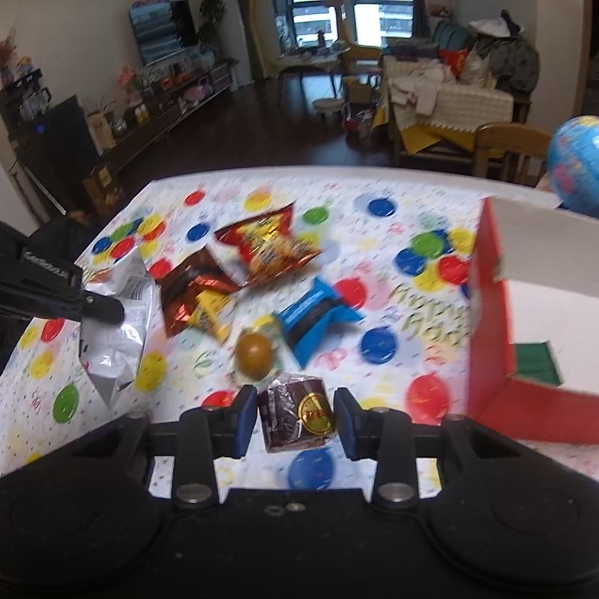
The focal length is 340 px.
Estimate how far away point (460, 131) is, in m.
1.564
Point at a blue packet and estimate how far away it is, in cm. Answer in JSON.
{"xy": [315, 317], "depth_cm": 32.2}
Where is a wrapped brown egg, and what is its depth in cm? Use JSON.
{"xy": [254, 352], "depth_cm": 32.0}
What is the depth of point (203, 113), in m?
3.221
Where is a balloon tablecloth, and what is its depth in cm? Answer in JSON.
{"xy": [396, 230], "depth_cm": 44.3}
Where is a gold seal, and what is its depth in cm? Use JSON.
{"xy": [315, 413], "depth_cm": 13.7}
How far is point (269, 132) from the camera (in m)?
2.545
